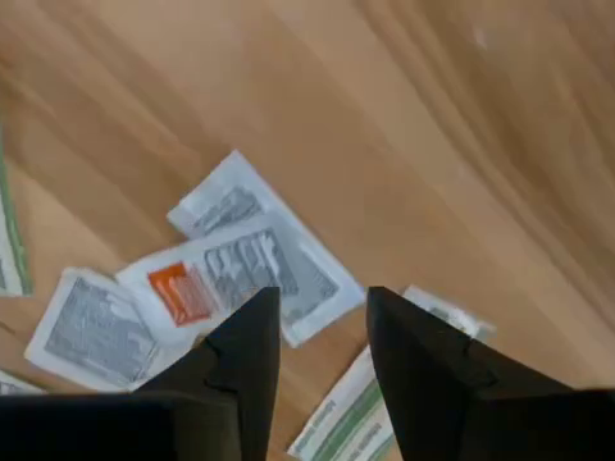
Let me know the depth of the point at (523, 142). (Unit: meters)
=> 0.119 m
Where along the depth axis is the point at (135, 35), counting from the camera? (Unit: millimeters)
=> 112 mm
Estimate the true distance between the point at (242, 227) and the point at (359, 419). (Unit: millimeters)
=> 87 mm
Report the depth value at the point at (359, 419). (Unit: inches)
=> 6.2 in
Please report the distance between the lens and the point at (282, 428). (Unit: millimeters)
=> 162 mm
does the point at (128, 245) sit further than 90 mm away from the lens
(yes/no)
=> yes
